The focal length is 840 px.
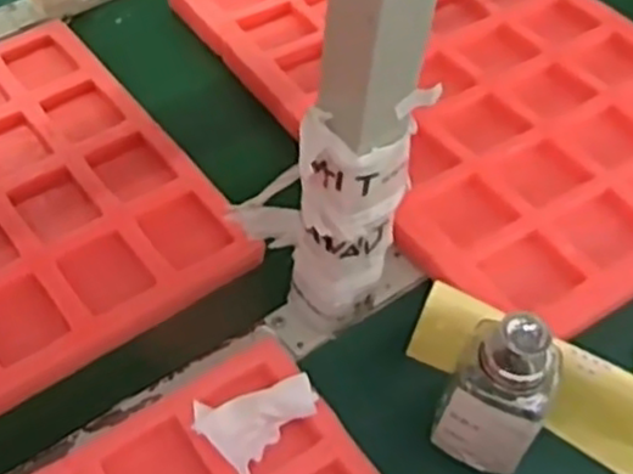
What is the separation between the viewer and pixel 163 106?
0.700 metres

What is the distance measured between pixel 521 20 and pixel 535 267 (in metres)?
0.290

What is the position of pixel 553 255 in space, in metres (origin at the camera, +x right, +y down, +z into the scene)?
(0.169, 0.013, 0.623)

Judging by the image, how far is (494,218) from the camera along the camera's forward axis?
2.105 ft

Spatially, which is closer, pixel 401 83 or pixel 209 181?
pixel 401 83

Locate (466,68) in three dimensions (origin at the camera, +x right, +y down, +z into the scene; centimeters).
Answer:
(13.1, -14.9, 75.1)

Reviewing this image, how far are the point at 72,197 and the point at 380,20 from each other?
0.338 metres

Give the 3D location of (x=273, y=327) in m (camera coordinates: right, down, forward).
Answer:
(-0.031, 0.064, 0.593)

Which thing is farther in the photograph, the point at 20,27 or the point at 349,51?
the point at 20,27

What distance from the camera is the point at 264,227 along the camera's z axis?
57.3 cm

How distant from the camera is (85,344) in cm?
56.3

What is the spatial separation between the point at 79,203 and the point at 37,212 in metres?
0.033

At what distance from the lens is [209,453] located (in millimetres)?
503

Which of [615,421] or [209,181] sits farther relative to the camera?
[209,181]

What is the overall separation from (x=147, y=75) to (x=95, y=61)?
1.96 inches

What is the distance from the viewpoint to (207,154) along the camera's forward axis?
2.194 ft

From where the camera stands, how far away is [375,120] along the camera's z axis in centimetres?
44.1

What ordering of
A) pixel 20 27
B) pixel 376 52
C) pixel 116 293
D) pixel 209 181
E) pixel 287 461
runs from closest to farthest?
pixel 376 52
pixel 287 461
pixel 116 293
pixel 209 181
pixel 20 27

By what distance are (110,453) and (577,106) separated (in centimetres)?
47.5

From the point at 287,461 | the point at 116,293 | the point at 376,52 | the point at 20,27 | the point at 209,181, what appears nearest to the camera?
the point at 376,52

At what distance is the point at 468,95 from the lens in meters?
0.722

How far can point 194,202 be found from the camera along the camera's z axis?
63.8cm

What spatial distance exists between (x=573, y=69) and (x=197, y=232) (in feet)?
1.214
